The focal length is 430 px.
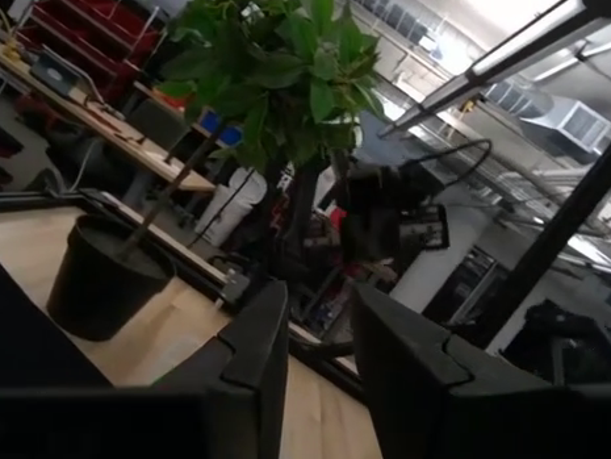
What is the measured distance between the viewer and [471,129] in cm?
488.3

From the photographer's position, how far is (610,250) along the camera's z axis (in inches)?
204.68

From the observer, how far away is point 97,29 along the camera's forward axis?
4423 millimetres

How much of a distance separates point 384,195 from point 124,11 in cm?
501.8

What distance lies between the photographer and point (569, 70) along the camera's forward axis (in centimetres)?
370.7

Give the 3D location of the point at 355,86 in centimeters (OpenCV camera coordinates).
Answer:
(4.4, -12.8, 38.4)

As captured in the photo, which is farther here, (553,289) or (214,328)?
(553,289)

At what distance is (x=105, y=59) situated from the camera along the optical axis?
4441 mm

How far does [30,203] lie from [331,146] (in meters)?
0.477

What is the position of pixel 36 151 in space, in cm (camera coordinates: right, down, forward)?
(-218.8, -63.0, 331.2)

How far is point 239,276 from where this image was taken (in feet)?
2.672

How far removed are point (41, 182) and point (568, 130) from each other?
4.213 metres

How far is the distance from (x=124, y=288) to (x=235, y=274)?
15.63 inches

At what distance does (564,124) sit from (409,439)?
445.1 cm

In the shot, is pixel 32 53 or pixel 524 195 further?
pixel 524 195

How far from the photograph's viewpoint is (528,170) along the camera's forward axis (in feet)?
15.807

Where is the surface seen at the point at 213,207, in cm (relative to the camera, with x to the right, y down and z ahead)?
(-92.6, -22.4, 422.2)

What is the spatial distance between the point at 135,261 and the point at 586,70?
4178 millimetres

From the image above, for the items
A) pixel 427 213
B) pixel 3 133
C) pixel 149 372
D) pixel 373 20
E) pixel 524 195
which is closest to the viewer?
pixel 149 372

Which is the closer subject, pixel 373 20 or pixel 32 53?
pixel 32 53

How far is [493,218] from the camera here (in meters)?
5.404

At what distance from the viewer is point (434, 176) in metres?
0.554

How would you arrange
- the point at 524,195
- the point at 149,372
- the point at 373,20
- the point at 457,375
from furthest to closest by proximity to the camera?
1. the point at 524,195
2. the point at 373,20
3. the point at 149,372
4. the point at 457,375
